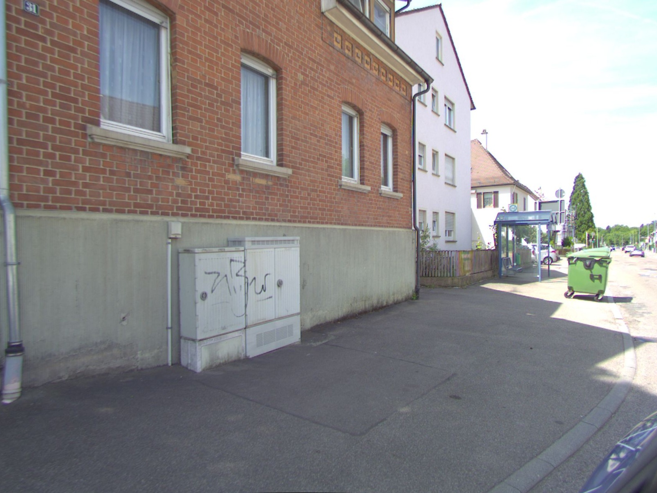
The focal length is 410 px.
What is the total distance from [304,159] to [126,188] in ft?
10.6

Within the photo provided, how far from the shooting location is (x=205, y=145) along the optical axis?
5.02m

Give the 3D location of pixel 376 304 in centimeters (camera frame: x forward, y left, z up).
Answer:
(878, -102, -119)

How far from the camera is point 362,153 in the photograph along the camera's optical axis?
28.0ft

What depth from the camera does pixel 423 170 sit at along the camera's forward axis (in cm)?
1683

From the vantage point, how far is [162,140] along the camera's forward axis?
4355 mm

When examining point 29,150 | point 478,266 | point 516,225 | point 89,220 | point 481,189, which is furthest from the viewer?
point 481,189

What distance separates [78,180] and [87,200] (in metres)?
0.19

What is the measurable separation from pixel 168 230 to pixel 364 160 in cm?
504

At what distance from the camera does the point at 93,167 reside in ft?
12.7

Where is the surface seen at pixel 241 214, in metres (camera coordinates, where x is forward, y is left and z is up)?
(5.54, 1.19, 0.43)

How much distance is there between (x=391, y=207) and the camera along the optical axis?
31.3 ft

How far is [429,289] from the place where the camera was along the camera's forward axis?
13.1 metres

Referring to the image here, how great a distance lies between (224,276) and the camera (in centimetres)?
470

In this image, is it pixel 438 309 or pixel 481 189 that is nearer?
pixel 438 309

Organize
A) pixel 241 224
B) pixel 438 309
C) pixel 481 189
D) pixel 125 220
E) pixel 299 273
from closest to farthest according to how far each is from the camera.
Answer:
pixel 125 220, pixel 241 224, pixel 299 273, pixel 438 309, pixel 481 189

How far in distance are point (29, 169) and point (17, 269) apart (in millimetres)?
851

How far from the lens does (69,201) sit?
366 cm

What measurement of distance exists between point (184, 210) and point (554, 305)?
9.69 meters

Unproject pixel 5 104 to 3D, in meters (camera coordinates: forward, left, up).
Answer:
(3.13, 2.62, 1.11)

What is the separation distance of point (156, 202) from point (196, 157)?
0.78 meters

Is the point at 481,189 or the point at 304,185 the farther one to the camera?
the point at 481,189

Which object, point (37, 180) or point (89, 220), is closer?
point (37, 180)
